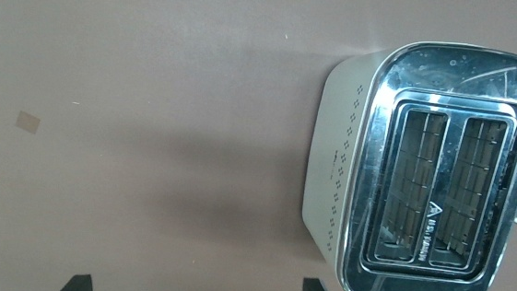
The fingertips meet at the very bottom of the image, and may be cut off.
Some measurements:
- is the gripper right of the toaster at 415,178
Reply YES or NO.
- NO
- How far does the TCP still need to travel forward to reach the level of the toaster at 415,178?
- About 17.3 centimetres, forward only.
